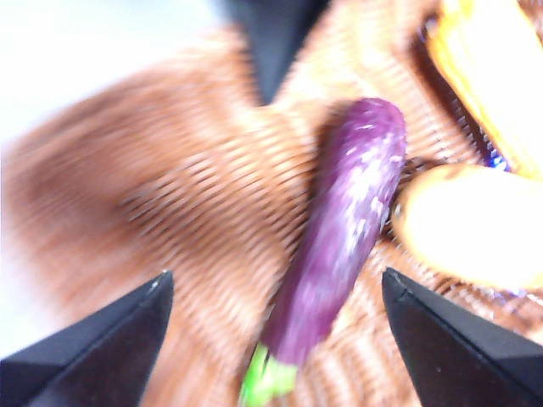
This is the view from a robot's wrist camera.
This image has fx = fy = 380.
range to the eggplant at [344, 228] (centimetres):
17.9
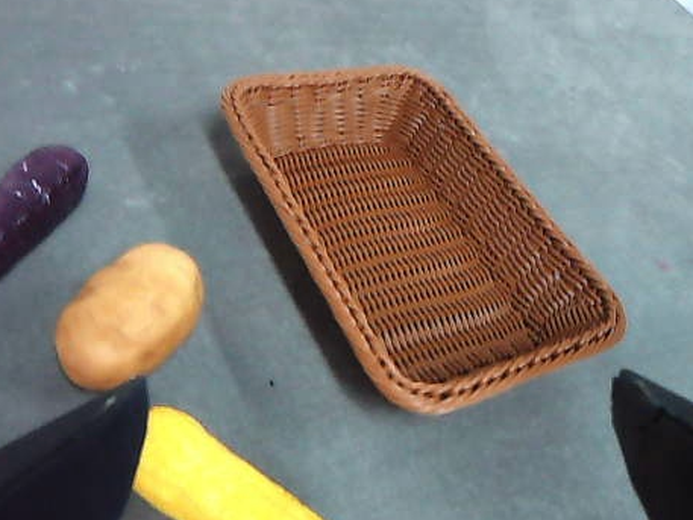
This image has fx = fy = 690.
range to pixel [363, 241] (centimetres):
51.4
